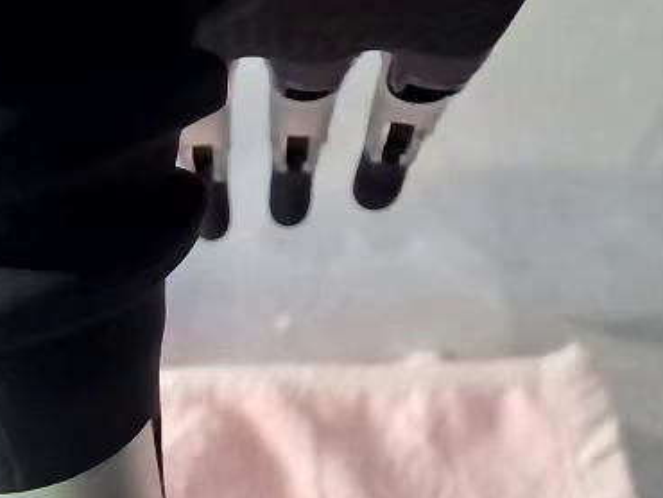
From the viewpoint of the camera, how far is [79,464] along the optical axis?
0.224 ft

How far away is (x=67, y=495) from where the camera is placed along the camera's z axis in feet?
0.226

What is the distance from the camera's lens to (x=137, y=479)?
0.253 ft

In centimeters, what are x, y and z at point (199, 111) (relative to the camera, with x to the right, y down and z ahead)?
(-1.5, -1.6, 6.2)

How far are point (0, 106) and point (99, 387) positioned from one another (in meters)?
0.038

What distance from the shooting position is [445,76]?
0.112 metres

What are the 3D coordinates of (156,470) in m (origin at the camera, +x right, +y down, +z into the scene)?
(-0.028, 0.036, 0.082)

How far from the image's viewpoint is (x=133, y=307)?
2.53 inches

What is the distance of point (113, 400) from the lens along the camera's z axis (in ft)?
0.224

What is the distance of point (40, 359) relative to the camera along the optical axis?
0.058 m

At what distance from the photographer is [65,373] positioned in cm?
6.1

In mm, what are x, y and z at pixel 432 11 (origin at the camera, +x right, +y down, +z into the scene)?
(15, -36, 88)

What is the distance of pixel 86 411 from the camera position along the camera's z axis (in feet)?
0.215
